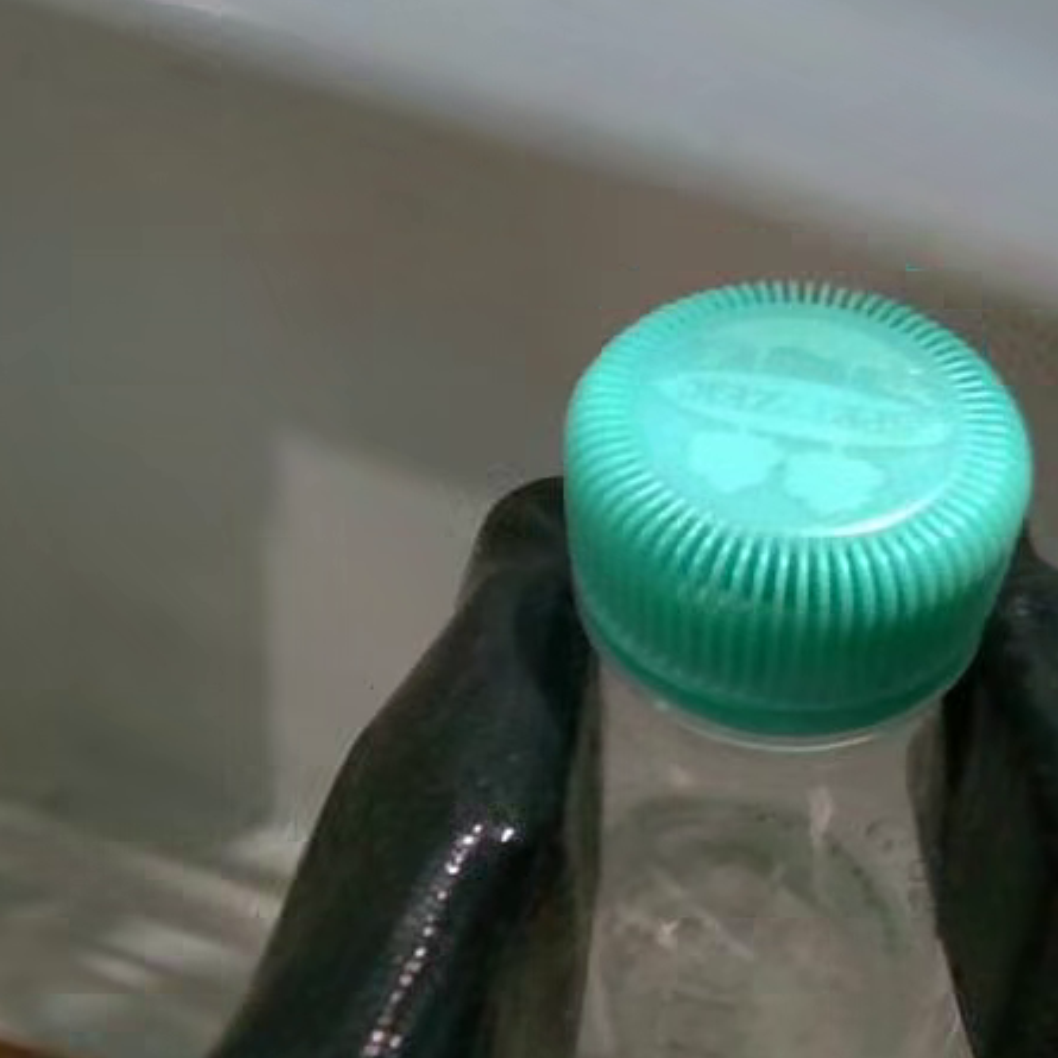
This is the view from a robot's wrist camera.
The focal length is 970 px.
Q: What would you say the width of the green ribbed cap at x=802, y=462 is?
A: 1.2 in
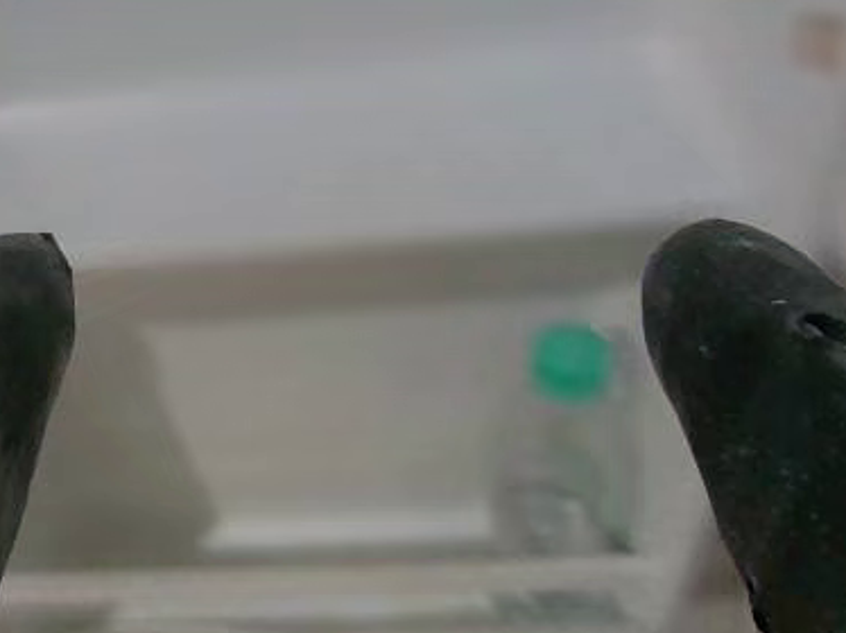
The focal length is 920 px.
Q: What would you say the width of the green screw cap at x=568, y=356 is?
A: 1.1 in
